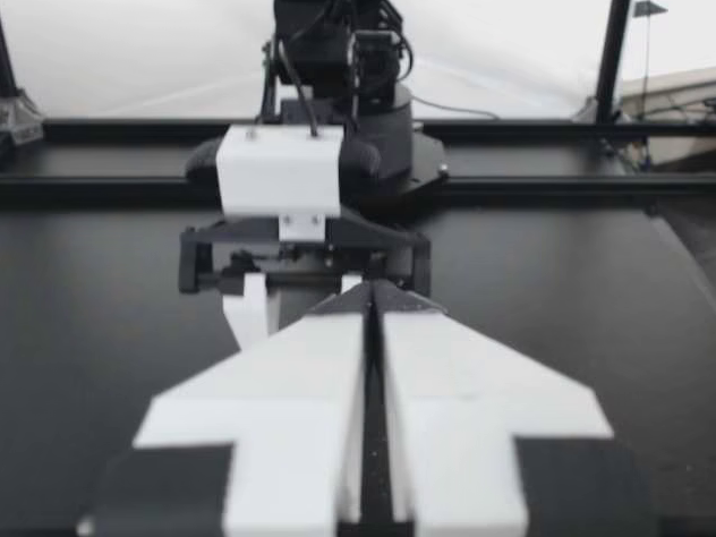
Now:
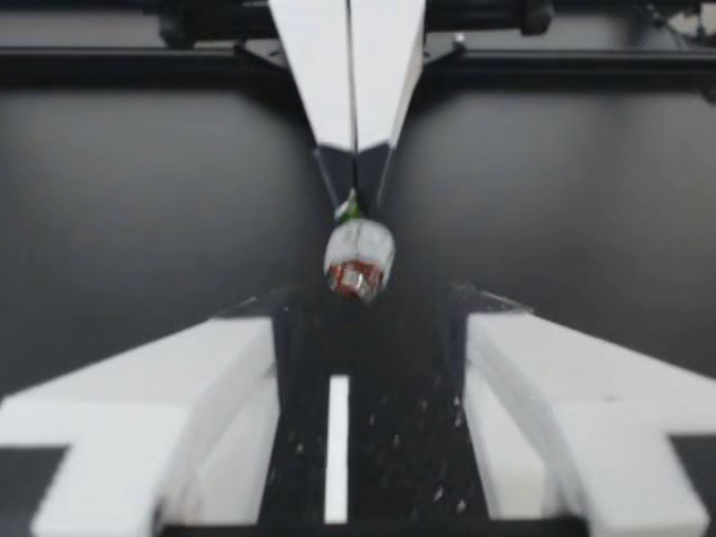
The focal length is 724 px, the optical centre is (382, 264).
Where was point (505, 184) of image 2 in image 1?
[482, 281]
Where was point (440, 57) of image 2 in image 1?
[428, 182]
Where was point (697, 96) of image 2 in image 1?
[640, 212]
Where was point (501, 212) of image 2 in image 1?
[478, 302]
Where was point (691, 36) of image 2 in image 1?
[639, 164]
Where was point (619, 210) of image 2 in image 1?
[573, 300]
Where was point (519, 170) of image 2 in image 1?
[494, 270]
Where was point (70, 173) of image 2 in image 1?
[132, 274]
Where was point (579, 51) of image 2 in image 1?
[544, 177]
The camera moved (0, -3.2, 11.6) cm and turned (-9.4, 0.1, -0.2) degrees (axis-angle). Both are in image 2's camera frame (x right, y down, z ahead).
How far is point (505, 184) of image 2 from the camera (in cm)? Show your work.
Same point in image 1: (482, 281)
Lens distortion: small
Corrected for the turn = (482, 281) rotated by (9.4, -0.1, 0.2) degrees = (482, 162)
Disparity in x = 482 − 505 = -23 px
Pixels from centre = 482 − 382 = 100 px
Depth = (focal length × move right − pixels from centre × move ahead) / disparity = (724 × 0 − 100 × 11.6) / (-23) = (0 − 1160) / (-23) = -1160 / (-23) = 50.4 cm
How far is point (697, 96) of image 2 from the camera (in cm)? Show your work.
Same point in image 1: (640, 212)
Lens distortion: small
Corrected for the turn = (640, 212) rotated by (9.4, -0.1, 0.2) degrees = (646, 91)
Disparity in x = 646 − 697 = -51 px
Pixels from centre = 646 − 382 = 264 px
Depth = (focal length × move right − pixels from centre × move ahead) / disparity = (724 × 0 − 264 × 11.6) / (-51) = (0 − 3062.4) / (-51) = -3062.4 / (-51) = 60.0 cm
